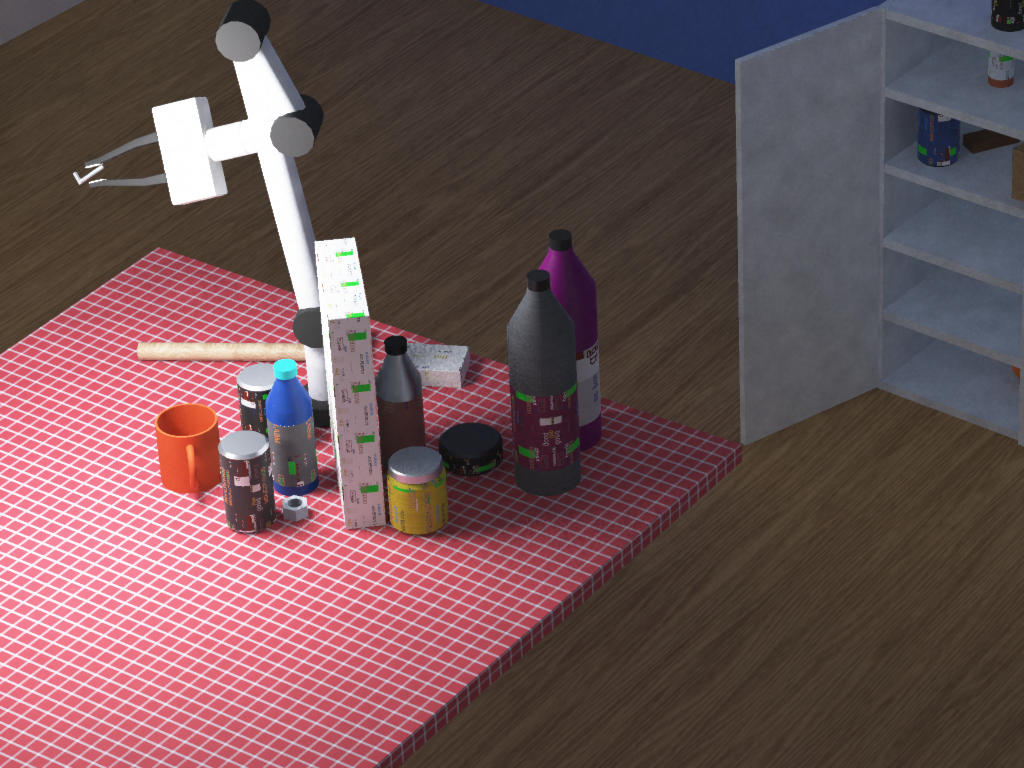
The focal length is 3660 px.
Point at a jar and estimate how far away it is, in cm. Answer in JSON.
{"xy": [417, 490], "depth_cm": 468.9}
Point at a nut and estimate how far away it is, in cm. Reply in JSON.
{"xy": [295, 508], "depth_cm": 476.8}
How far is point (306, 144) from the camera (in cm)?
471.9
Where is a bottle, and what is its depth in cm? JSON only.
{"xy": [291, 433], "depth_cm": 476.8}
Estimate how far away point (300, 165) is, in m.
7.477
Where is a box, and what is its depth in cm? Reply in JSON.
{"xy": [350, 382], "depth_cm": 463.2}
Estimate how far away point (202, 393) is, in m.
5.046
